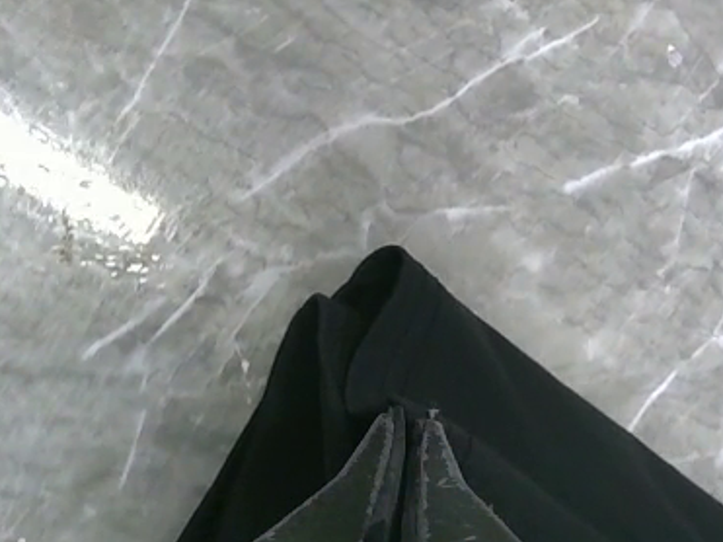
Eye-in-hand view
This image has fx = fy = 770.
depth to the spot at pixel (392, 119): 8.8 inches
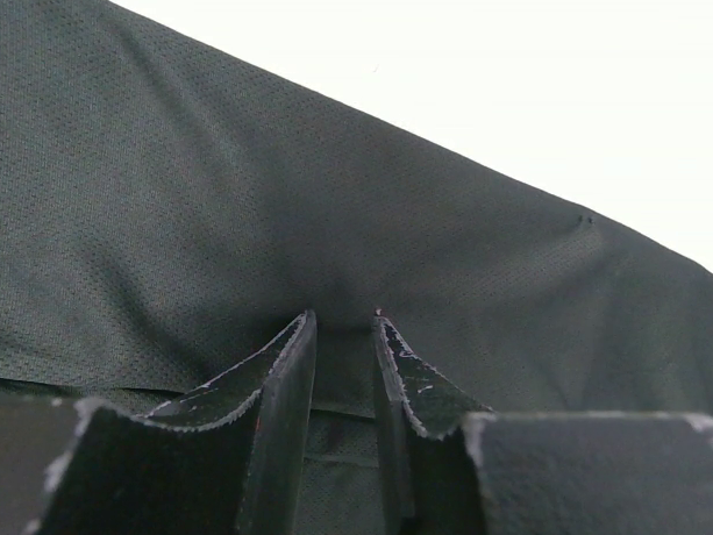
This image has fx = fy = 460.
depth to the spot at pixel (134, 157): 5.2 inches
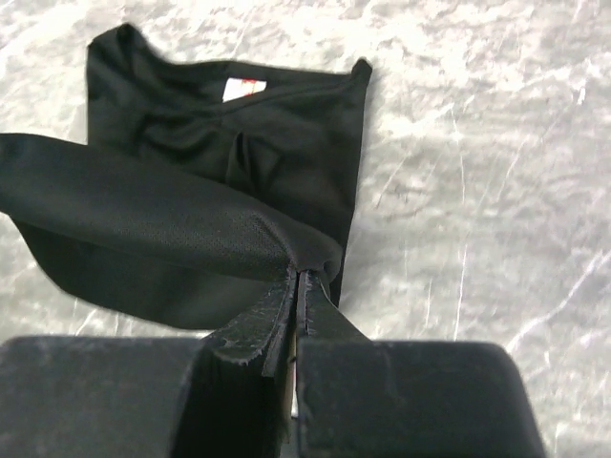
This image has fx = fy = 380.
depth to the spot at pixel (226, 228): 6.1 inches
